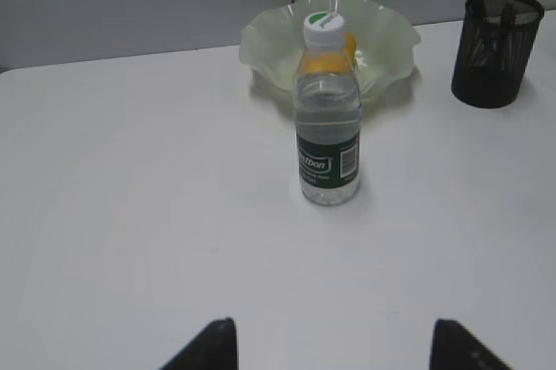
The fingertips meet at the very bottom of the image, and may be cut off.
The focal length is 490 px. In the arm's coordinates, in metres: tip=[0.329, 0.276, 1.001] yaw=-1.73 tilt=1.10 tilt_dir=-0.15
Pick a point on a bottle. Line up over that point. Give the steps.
Bottle: pixel (326, 92)
Going straight down, the gripper lands: below the image
Error right in the image ≈ -0.002 m
Error up in the image ≈ 0.284 m
Image right, in the arm's axes = (cos(yaw), sin(yaw)) = (cos(-1.73), sin(-1.73)) = (-0.159, -0.987)
Image up, in the arm's axes = (-sin(yaw), cos(yaw)) = (0.987, -0.159)
Move = error right · image right + error up · image up = -0.002 · (-0.159, -0.987) + 0.284 · (0.987, -0.159) = (0.281, -0.043) m
Goal = tip + move = (0.329, 0.276) + (0.281, -0.043) = (0.610, 0.233) m
Distance to move = √(0.281² + (-0.043)²) = 0.284 m
Lined up to begin with (within 0.02 m)? 0.284 ≥ 0.02, so no
